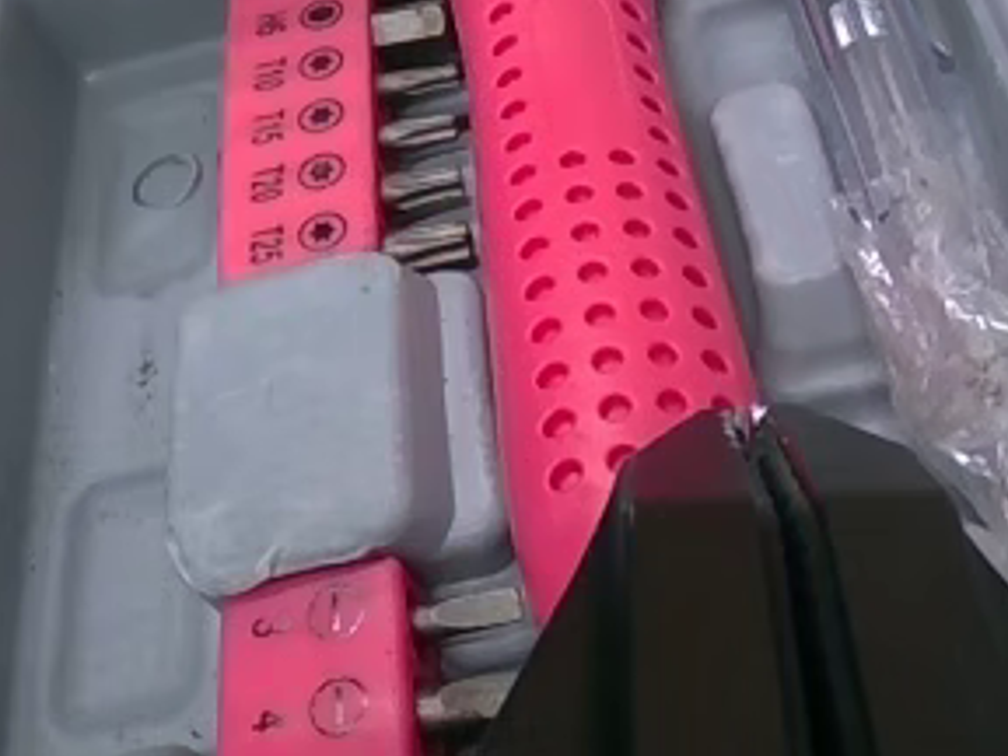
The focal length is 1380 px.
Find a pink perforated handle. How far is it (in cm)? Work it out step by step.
Pixel: (603, 285)
Edges: (484, 246), (706, 215)
Span in the image = sqrt((706 - 484)^2 + (246 - 215)^2) = 224 px
True span ≈ 2.1 cm
Distance from the camera = focal length * true span / span in the image = 1380 * 2.1 / 224 = 12.9 cm
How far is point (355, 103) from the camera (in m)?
0.143
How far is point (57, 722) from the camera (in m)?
0.125
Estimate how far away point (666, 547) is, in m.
0.078
